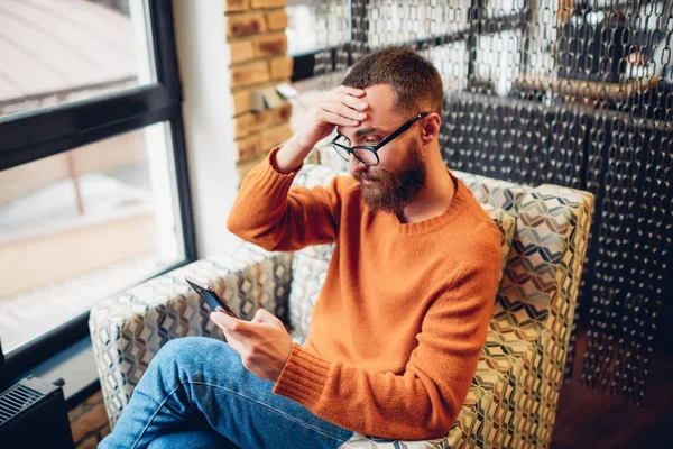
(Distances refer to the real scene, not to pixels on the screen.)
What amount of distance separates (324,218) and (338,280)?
163 millimetres

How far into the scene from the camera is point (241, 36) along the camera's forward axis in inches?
79.9

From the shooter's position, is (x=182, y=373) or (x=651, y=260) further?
(x=651, y=260)

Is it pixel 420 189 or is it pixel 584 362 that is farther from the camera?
pixel 584 362

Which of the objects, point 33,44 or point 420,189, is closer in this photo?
point 420,189

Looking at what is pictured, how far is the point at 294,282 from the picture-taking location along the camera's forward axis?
1.87m

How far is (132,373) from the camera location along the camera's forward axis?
1574mm

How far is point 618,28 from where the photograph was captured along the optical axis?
6.05 feet

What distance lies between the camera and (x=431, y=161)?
136 cm

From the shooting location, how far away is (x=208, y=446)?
4.53 ft

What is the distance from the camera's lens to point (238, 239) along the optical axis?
2.20 meters

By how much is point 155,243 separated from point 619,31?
176 centimetres

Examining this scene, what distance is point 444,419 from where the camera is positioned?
1180 mm

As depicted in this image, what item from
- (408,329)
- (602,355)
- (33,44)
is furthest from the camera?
(602,355)

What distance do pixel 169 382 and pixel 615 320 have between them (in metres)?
1.39

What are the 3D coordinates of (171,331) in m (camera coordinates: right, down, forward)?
(-0.43, 0.28, 1.65)

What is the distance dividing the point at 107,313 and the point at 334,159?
0.81 metres

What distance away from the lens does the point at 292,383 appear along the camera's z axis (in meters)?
1.18

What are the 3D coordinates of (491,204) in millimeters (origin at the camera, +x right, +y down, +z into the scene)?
(405, -51, 1650)

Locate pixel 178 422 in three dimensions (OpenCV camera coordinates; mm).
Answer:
(-349, 438, 1402)

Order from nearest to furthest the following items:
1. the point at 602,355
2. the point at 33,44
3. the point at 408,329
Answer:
the point at 408,329 → the point at 33,44 → the point at 602,355

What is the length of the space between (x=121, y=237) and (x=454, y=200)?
4.22 ft

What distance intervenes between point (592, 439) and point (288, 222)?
128 cm
